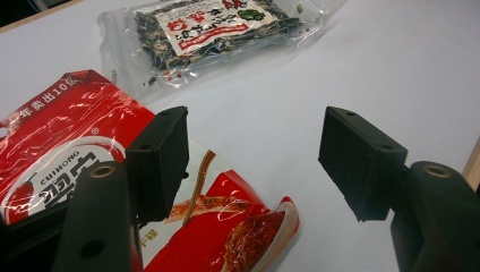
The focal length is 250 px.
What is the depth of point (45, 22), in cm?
34.1
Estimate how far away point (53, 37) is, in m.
0.313
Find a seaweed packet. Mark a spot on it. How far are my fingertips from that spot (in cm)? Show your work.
Where the fingertips would meet: at (250, 125), depth: about 10.8 cm
Seaweed packet: at (166, 37), depth: about 26.8 cm
Ahead = object depth - fingertip depth = 26.8 - 10.8 = 16.0 cm
Right of the fingertips: about -8.5 cm
Down from the fingertips: about -10.3 cm
Straight-line distance = sqrt(ahead^2 + right^2 + down^2) = sqrt(16.0^2 + (-8.5)^2 + (-10.3)^2) = 20.8 cm
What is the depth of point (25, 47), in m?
0.303
